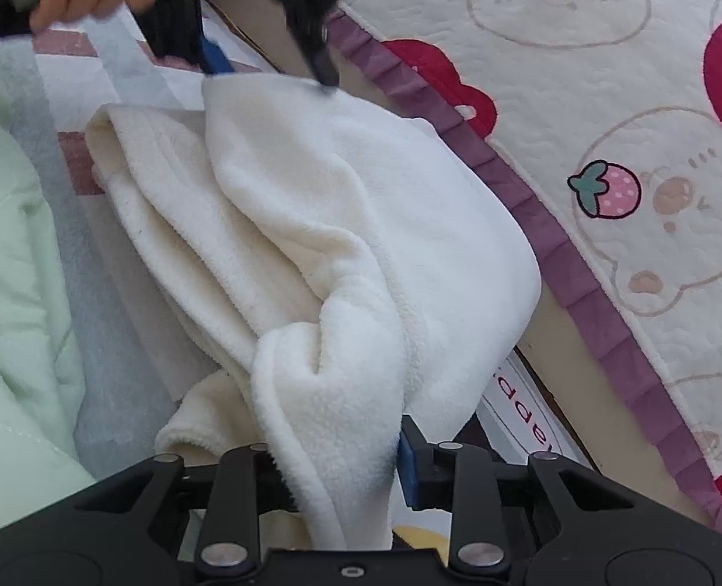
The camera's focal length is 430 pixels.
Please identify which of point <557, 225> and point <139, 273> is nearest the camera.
point <139, 273>
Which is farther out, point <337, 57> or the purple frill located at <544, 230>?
point <337, 57>
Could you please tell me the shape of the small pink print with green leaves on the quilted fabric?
It is shaped like a strawberry.
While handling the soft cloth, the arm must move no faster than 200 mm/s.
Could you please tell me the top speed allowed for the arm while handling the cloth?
200 mm/s
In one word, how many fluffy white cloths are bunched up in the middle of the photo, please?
One
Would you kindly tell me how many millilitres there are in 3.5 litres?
3,500 millilitres
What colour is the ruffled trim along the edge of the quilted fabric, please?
Dusty purple
